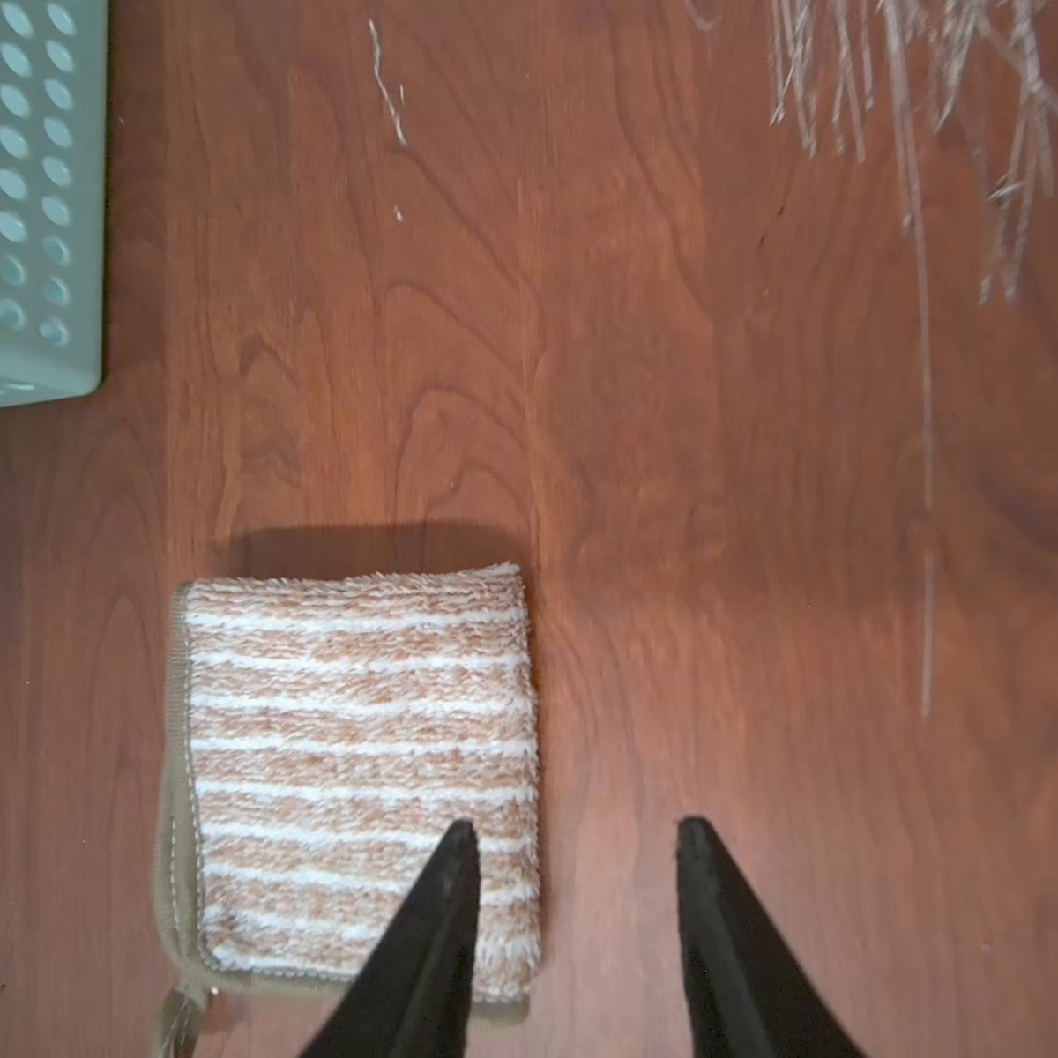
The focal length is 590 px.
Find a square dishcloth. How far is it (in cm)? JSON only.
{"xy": [352, 699], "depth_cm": 19.9}
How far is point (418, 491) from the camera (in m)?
0.22
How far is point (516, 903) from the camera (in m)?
0.19
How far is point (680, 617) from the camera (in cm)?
19.5
